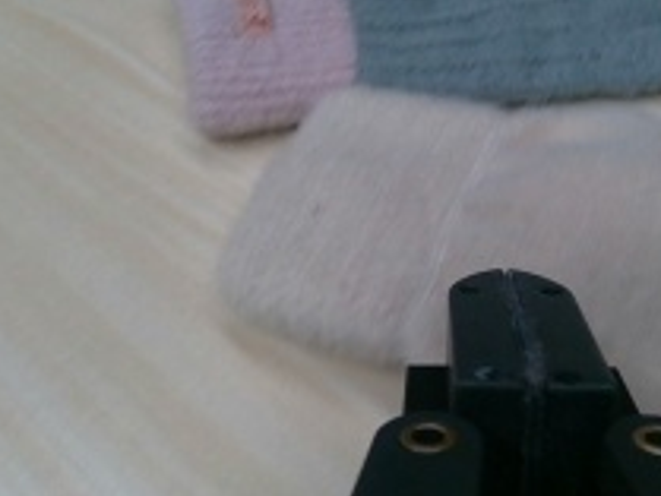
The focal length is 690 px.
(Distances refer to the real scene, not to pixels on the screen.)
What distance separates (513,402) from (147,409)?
0.383ft

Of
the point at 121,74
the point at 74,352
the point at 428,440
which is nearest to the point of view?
the point at 428,440

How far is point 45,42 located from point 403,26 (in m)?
0.123

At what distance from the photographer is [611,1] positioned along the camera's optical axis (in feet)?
0.671

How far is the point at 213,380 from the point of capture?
169mm

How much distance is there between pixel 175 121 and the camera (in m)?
0.218

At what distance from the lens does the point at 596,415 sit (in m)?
0.070

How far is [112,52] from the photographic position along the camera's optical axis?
24.0cm

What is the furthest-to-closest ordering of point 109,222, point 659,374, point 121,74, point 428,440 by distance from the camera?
point 121,74
point 109,222
point 659,374
point 428,440

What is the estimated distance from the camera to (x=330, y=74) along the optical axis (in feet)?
0.646

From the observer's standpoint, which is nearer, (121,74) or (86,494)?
(86,494)

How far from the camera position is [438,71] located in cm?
19.7

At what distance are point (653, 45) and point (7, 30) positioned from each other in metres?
0.213

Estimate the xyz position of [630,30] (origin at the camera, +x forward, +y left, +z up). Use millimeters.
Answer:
(197, -90, 66)

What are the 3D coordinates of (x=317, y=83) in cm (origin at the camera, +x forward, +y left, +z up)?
(19.6, 0.3, 4.6)

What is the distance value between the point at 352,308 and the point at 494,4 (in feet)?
0.366

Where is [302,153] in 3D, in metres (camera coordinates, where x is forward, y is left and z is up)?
(0.184, 0.006, 0.025)

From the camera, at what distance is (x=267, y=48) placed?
0.667 feet

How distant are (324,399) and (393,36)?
10.9 centimetres

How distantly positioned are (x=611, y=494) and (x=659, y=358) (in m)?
0.083

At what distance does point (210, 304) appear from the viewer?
18.1 cm
